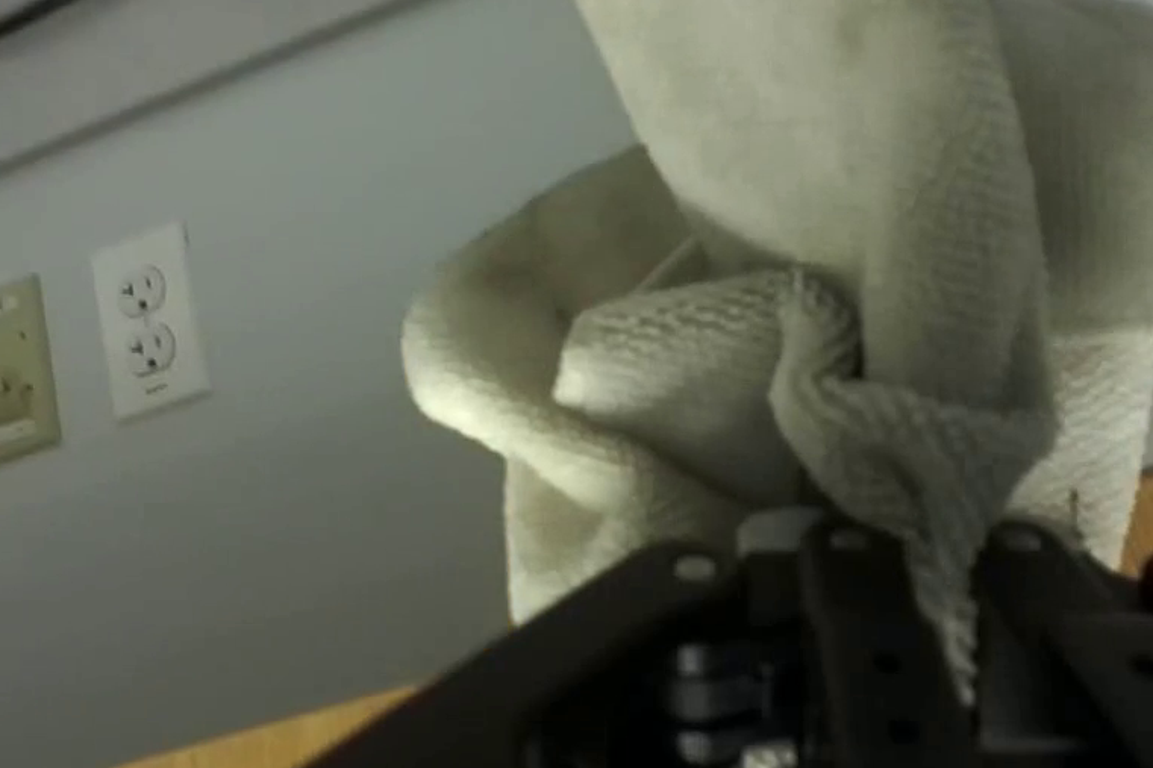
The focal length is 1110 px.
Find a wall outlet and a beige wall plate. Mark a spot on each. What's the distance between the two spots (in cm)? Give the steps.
Wall outlet: at (144, 297), depth ≈ 72.5 cm
Beige wall plate: at (3, 362), depth ≈ 74.2 cm
Gap across the image ≈ 11.0 cm
Depth gap = 74.2 − 72.5 = 1.7 cm
Distance = √(gap across the image² + depth gap²) = √(11.0² + 1.7²) = 11.1 cm
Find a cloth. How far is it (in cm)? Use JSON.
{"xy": [831, 305], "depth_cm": 14.8}
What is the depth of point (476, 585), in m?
0.634
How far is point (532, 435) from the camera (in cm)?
15.8
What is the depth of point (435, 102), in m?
0.704
